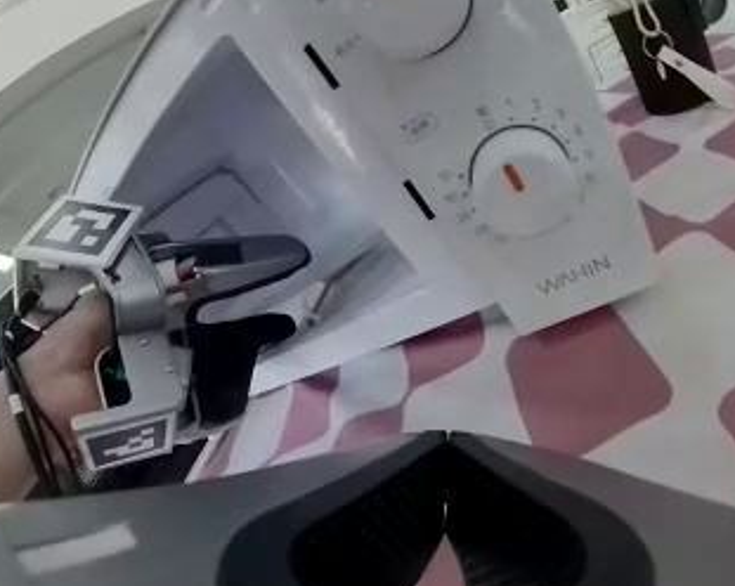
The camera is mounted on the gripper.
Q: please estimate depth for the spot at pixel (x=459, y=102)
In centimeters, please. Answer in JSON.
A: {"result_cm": 11.2}
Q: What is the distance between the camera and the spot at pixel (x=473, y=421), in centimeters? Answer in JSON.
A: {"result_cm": 17.9}
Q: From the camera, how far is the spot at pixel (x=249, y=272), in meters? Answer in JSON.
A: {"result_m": 0.239}
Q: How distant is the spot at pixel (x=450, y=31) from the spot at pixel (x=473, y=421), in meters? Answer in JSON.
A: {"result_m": 0.176}
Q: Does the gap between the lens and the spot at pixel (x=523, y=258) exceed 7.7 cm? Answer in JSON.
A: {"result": true}
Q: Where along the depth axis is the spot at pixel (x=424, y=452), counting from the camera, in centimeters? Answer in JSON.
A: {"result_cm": 9.6}
